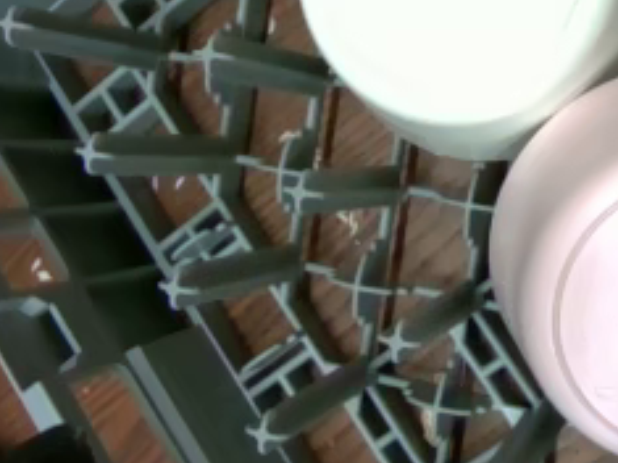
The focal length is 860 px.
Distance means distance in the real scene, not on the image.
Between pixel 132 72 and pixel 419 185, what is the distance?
0.13m

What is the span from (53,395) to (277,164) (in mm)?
125

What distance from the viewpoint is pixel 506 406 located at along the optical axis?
1.044ft

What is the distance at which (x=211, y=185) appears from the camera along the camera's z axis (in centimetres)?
36.4

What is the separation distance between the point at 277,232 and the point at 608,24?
0.18m

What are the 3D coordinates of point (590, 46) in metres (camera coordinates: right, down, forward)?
(0.077, -0.051, 0.223)

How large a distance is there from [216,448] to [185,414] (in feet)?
0.06

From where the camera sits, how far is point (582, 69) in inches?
8.99

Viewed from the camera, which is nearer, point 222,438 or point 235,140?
point 222,438

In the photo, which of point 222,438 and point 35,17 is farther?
point 222,438

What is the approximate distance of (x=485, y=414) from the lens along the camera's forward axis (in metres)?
0.33

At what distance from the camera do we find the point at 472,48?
23.3cm

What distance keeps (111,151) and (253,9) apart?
0.318 feet

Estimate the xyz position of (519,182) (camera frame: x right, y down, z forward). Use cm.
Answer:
(6.1, -1.4, 24.3)

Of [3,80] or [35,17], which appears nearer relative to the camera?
[35,17]

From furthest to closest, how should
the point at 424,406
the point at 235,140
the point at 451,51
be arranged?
1. the point at 235,140
2. the point at 424,406
3. the point at 451,51

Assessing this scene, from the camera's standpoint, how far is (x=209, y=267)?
0.31 metres

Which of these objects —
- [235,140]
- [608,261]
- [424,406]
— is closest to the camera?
[608,261]

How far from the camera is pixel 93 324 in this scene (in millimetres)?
330

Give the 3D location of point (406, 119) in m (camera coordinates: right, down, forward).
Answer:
(0.029, -0.033, 0.253)

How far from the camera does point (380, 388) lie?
34.3cm

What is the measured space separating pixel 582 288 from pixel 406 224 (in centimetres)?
13.7

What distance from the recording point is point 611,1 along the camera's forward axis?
0.716 ft
